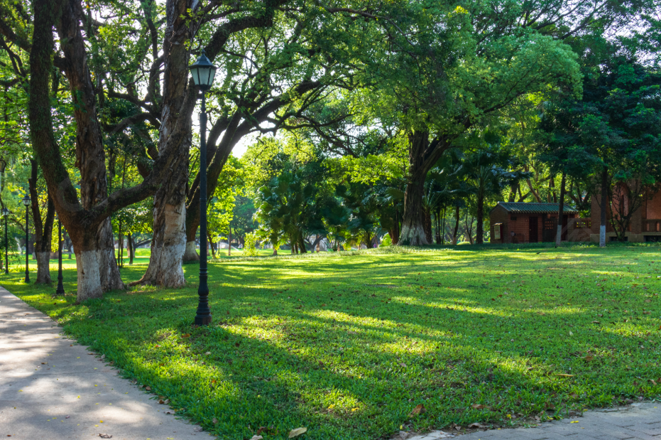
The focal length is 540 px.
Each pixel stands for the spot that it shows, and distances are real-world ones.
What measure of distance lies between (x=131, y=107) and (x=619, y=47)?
1014 inches

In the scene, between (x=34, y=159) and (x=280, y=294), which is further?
(x=34, y=159)

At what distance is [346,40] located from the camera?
54.6 ft

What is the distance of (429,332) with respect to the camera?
7992mm

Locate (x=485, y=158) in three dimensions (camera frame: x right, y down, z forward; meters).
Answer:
(10.33, -4.10, 35.81)

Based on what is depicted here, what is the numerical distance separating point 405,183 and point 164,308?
25446 mm

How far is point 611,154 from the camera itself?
28.2 m

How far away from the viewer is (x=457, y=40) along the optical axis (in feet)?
60.0

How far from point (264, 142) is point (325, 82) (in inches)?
412

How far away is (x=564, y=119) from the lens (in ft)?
97.3

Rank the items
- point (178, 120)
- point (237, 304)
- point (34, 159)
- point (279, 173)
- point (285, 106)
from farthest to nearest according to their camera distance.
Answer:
point (279, 173) > point (285, 106) > point (34, 159) > point (178, 120) > point (237, 304)

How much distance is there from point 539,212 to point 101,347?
37998 millimetres

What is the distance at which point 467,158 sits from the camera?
118 ft

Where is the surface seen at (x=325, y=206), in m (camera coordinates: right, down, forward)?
(-0.40, -1.09, 43.60)

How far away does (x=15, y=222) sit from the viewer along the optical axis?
40.0 metres

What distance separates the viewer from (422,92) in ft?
60.0

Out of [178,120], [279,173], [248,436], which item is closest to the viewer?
[248,436]

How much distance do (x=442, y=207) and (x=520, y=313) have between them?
3081 centimetres

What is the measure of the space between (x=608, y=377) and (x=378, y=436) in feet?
9.63

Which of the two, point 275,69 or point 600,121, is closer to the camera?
point 275,69

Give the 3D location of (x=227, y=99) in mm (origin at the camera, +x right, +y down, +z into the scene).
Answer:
(-3616, -4213, 18942)

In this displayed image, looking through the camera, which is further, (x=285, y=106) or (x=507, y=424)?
(x=285, y=106)

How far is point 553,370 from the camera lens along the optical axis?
20.0 ft
